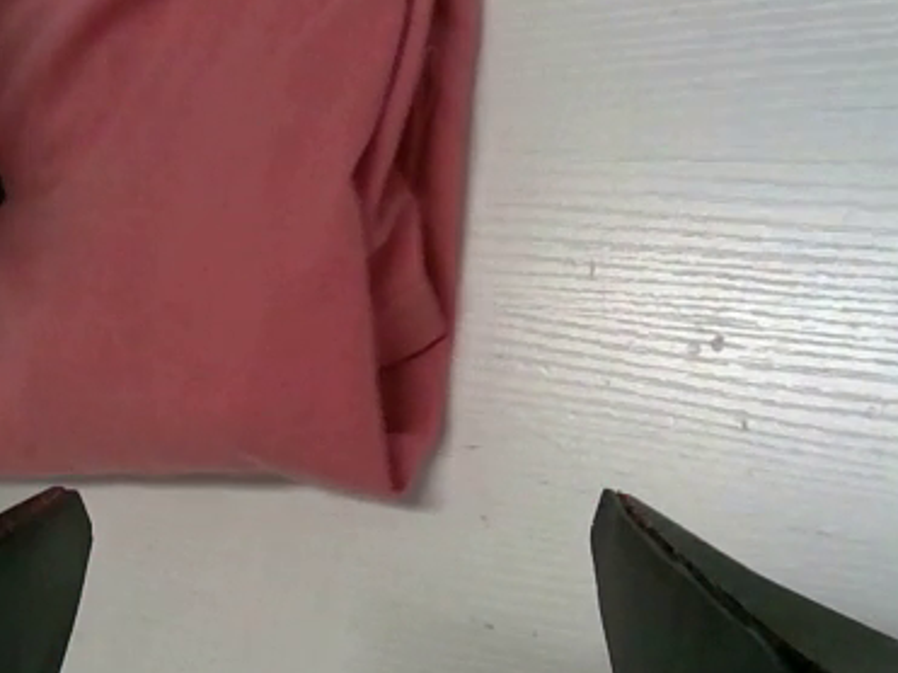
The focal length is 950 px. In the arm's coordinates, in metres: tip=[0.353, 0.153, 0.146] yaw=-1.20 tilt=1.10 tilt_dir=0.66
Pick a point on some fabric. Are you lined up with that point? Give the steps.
Fabric: pixel (209, 68)
Spot straight below the gripper: (582, 529)
Offset right in the image ≈ -0.116 m
Offset up in the image ≈ 0.152 m
Image right, in the arm's axes = (cos(yaw), sin(yaw)) = (cos(-1.20), sin(-1.20)) = (0.362, -0.932)
Image up, in the arm's axes = (-sin(yaw), cos(yaw)) = (0.932, 0.362)
Move = offset right × image right + offset up × image up = -0.116 × (0.362, -0.932) + 0.152 × (0.932, 0.362) = (0.100, 0.163) m
New position = tip + move = (0.353, 0.153) + (0.100, 0.163) = (0.453, 0.316) m
Length of the move = √(0.100² + 0.163²) = 0.191 m
Lined up (within 0.02 m)? 0.191 ≥ 0.02, so no
